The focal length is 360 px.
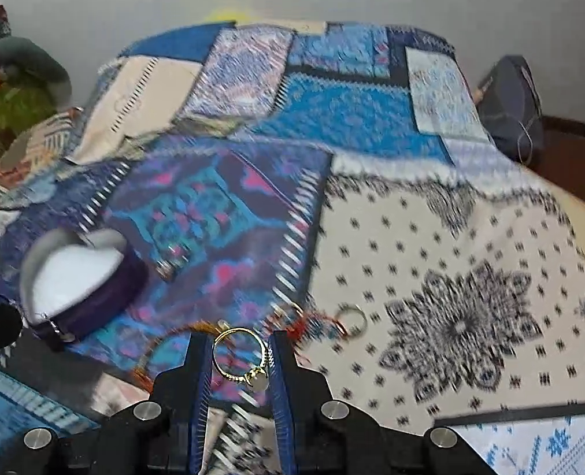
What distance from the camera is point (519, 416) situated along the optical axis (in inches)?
5.10

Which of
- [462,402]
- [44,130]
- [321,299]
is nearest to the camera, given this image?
[462,402]

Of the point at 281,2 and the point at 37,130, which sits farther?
the point at 281,2

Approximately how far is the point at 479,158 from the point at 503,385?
13.26 inches

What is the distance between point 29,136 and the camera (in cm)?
93.6

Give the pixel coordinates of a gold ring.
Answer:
(240, 357)

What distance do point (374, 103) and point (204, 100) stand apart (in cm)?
29.4

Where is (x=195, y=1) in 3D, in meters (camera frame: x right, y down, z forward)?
(-0.352, -0.973, 1.188)

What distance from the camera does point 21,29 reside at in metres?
1.169

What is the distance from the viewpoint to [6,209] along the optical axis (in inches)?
15.84

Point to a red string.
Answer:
(298, 327)

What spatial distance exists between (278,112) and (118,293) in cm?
41.4

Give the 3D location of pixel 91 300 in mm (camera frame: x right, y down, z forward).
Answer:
(-134, 42, 211)

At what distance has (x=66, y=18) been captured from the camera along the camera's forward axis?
1174 millimetres

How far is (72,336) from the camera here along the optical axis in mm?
209

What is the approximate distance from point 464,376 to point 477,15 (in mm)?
1534

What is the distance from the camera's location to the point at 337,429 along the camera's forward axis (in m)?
0.071

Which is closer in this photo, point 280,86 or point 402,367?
point 402,367

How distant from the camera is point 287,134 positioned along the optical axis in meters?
0.435
